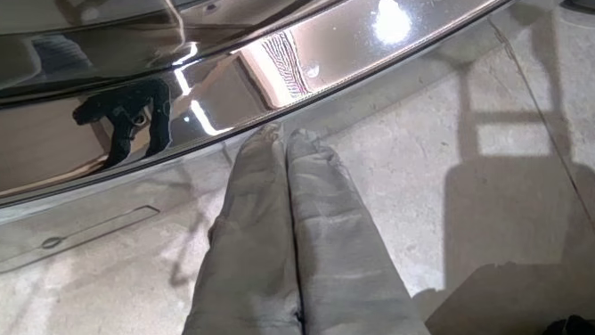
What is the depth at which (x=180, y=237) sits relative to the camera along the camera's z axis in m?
0.614

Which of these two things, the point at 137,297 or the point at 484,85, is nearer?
the point at 137,297

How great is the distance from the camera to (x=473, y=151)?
0.668m

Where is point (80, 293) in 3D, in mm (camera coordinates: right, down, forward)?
(-230, 133, 594)

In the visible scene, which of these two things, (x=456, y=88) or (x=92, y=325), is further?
(x=456, y=88)

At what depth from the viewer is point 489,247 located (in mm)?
655

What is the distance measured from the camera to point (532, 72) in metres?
0.689

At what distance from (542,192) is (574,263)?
0.271 ft

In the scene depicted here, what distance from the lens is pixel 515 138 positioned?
676 millimetres

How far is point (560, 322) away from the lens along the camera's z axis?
61.8 cm

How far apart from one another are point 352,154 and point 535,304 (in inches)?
9.92

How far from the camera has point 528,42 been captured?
0.695 m

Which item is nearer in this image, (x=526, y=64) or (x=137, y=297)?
(x=137, y=297)

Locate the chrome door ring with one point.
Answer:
(374,36)

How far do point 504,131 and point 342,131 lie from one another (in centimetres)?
17.8

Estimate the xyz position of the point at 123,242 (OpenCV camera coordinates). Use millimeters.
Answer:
(-187, 80, 606)

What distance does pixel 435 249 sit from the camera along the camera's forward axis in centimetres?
64.8

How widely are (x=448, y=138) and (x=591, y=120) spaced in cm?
16.2
